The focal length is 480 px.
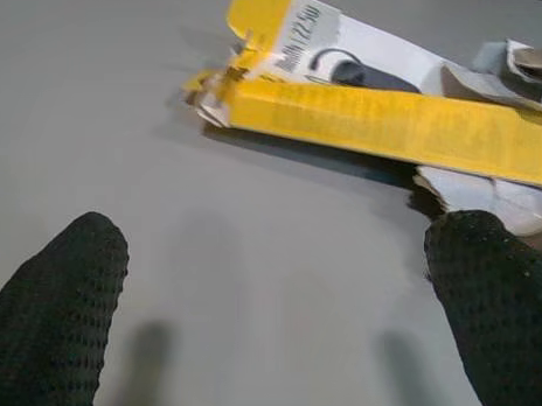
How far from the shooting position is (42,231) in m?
0.17

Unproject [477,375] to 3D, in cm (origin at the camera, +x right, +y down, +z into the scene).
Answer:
(3.6, 3.0, 8.4)

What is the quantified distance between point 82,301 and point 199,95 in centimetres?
17.8

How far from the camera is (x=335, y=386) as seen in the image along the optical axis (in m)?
0.14

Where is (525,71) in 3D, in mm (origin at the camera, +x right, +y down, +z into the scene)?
(137, -71, 262)

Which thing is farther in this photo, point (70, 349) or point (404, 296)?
point (404, 296)

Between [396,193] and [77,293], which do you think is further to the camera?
[396,193]

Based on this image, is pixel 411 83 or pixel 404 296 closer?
pixel 404 296

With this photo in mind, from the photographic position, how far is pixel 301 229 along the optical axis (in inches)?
7.75

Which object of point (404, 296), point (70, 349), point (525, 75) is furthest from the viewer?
point (525, 75)

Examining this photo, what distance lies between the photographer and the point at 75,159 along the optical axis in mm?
203

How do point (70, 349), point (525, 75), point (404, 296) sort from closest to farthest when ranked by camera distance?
point (70, 349) < point (404, 296) < point (525, 75)

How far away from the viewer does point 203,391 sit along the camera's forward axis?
0.439 ft

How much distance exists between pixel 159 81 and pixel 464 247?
8.94 inches

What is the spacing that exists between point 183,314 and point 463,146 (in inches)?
5.62

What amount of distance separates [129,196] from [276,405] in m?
0.10

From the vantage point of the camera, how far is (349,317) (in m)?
0.17

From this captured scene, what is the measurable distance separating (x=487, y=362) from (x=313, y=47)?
0.787ft

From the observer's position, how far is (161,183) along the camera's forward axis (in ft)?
0.66

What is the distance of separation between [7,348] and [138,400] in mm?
79

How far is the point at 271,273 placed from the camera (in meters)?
0.17

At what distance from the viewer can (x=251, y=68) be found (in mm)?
264

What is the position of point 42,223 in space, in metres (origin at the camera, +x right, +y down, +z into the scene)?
(-0.086, 0.008, 0.170)
